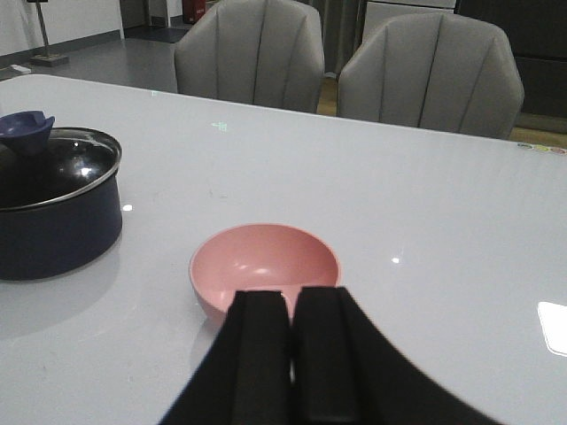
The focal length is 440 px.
- Would you say point [376, 212] or point [34, 262] is farther from the camera?
A: point [376, 212] B: point [34, 262]
- A
- What's the distance to point [369, 57] from the camera position?
A: 121.4 cm B: 266.7 cm C: 586.1 cm D: 55.2 cm
- A
- How far back from the lens is point [301, 85]?
A: 129.4 cm B: 83.5 cm C: 200.7 cm
- A
- Length of the straight line joining point [369, 57] and point [257, 387]?
A: 276.0 cm B: 411.2 cm C: 124.3 cm D: 185.2 cm
- C
- Please identify which of point [376, 91] and point [475, 291] is nearest the camera.
A: point [376, 91] B: point [475, 291]
- B
